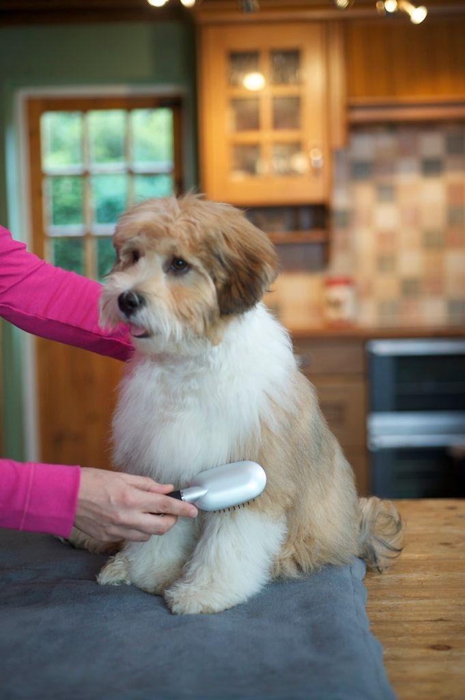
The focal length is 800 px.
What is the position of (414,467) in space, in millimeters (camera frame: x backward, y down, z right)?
(-3945, 577, 899)

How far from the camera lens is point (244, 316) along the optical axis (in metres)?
1.33

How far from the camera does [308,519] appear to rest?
1397 millimetres

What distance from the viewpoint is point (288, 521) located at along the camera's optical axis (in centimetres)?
139

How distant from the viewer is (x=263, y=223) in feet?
14.6

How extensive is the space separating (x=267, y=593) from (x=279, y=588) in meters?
0.03

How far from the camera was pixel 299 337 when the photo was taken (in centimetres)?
393

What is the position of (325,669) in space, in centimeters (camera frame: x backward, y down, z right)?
(-97, 39, 11)

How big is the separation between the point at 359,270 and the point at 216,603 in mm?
3549

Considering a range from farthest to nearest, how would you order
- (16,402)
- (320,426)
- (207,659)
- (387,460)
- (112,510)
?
(16,402) → (387,460) → (320,426) → (112,510) → (207,659)

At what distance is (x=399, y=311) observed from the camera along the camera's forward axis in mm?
4617

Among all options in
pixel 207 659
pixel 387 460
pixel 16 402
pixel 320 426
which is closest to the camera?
pixel 207 659

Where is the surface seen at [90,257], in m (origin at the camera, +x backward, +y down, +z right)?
(-4.70, -0.54, -0.83)

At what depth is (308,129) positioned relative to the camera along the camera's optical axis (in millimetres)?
4102

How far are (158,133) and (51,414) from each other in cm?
175

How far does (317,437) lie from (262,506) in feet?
0.64

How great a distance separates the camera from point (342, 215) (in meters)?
4.60

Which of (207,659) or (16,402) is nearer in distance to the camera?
(207,659)

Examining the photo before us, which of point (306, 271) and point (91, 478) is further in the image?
point (306, 271)

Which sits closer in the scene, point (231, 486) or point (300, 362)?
point (231, 486)

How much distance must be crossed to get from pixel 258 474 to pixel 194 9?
3361 mm

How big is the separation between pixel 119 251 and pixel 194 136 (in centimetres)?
339

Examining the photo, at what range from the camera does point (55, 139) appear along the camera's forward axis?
15.3ft
